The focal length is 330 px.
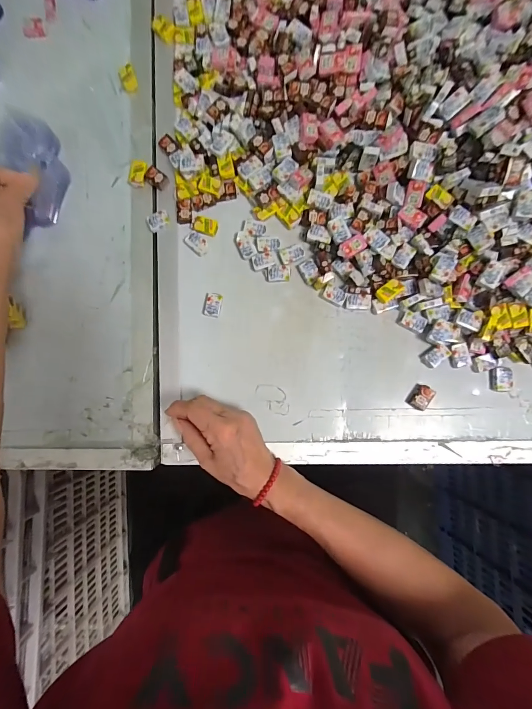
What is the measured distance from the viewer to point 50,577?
0.636 m

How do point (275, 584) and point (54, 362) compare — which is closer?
point (275, 584)

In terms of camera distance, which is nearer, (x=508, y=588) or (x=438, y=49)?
(x=438, y=49)

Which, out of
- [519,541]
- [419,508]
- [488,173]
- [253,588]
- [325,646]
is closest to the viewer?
[325,646]

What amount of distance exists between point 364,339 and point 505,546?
0.742 meters

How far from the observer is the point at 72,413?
374mm

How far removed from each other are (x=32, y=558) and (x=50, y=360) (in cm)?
40.4

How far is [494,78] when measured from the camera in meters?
0.359

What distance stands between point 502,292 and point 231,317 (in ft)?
0.982

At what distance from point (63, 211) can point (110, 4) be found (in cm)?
27.2

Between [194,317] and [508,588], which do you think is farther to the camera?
[508,588]

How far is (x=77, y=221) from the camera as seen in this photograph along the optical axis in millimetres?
405

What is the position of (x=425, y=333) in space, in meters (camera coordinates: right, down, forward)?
(0.171, -0.020, 0.383)

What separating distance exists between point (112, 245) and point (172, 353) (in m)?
0.152

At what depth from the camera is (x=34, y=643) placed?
509 mm

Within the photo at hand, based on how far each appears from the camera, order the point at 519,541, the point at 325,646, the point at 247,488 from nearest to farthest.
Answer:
the point at 325,646
the point at 247,488
the point at 519,541

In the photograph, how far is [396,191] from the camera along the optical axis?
382 mm

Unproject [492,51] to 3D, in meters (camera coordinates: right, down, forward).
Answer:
(0.221, -0.298, 0.375)

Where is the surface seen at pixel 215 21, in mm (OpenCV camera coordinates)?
(-61, -375, 407)

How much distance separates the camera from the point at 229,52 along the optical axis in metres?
0.401

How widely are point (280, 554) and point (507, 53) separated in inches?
21.89

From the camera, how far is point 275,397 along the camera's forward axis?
0.378 metres

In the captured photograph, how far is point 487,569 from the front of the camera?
0.837 meters
